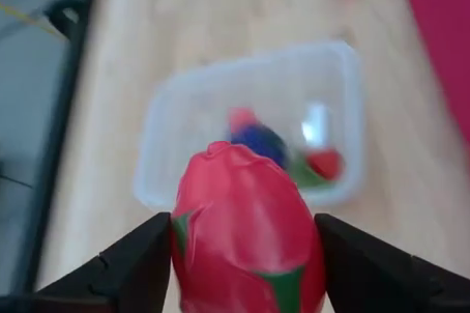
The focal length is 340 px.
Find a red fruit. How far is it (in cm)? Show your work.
Position in the image: (325, 161)
Endpoints: (325, 150), (325, 177)
Span in pixels = 177 - 150 = 27 px
Actual span: about 1.9 cm
Distance = focal length * actual span / span in pixels = 340 * 1.9 / 27 = 23.9 cm
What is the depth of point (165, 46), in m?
0.409
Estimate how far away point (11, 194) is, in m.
2.010
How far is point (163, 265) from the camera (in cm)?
8.9
